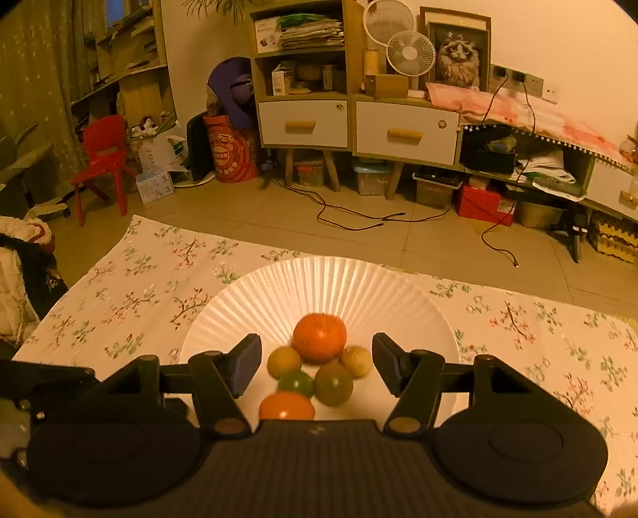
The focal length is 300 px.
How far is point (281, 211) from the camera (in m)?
1.12
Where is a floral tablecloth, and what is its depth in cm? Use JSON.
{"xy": [152, 275], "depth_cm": 34.7}
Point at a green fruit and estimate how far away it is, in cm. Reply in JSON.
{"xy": [296, 381], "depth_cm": 20.4}
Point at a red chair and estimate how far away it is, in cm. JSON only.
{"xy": [102, 159], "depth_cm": 121.6}
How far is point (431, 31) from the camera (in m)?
0.80
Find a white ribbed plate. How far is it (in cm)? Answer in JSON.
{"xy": [339, 287], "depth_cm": 27.1}
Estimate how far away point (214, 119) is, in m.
1.17
